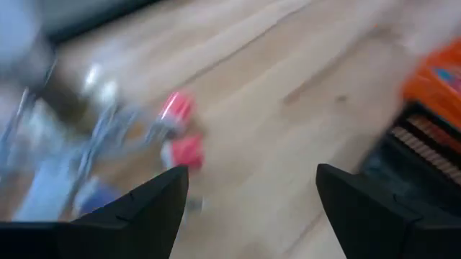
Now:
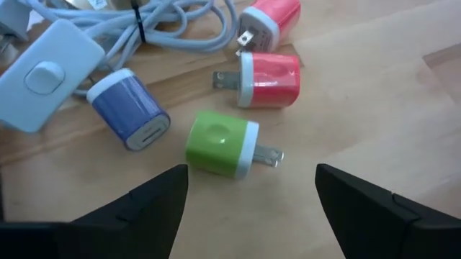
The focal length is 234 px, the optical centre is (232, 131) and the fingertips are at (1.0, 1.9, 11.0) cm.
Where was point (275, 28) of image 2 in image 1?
[179, 121]
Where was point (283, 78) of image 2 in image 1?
[191, 153]
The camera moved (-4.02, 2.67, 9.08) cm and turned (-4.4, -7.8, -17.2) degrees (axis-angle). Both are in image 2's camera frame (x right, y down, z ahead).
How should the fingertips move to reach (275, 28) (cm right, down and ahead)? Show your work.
Same point in image 1: (179, 121)
Lens distortion: small
Without the rotation = (179, 121) rotated by (4.4, 7.8, 17.2) degrees = (219, 93)
Parallax in y = 93 - 28 = 65 px
Pixels from centre = 93 - 131 = -38 px
Depth = (focal length * move down - pixels from centre * move ahead) / parallax = (234 * 2.67 - (-38) * 9.08) / 65 = (624.78 - (-345.04)) / 65 = 969.82 / 65 = 14.9 cm
Right of the camera = (x - centre x) * depth / focal length = (275 - 232) * 14.9 / 234 = 2.7 cm
Down from the camera = (y - centre y) * depth / focal length = (28 - 131) * 14.9 / 234 = -6.6 cm
Offset = (right, down, depth) - fingertips = (2.7, -6.6, 14.9) - (1.0, 1.9, 11.0) = (1.7, -8.5, 3.9) cm
Is that point where the fingertips would close? no
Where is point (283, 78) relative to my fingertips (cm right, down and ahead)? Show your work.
Same point in image 1: (191, 153)
Lens distortion: small
Without the rotation = (191, 153) rotated by (4.4, 7.8, 17.2) degrees = (221, 127)
Parallax in x = 221 - 283 = -62 px
Pixels from centre = 221 - 232 = -11 px
Depth = (focal length * move right - pixels from centre * move ahead) / parallax = (234 * (-4.02) - (-11) * 9.08) / (-62) = (-940.68 - (-99.88)) / (-62) = -840.8 / (-62) = 13.6 cm
Right of the camera = (x - centre x) * depth / focal length = (283 - 232) * 13.6 / 234 = 3.0 cm
Down from the camera = (y - centre y) * depth / focal length = (78 - 131) * 13.6 / 234 = -3.1 cm
Offset = (right, down, depth) - fingertips = (3.0, -3.1, 13.6) - (1.0, 1.9, 11.0) = (2.0, -5.0, 2.6) cm
Is that point where the fingertips would close? no
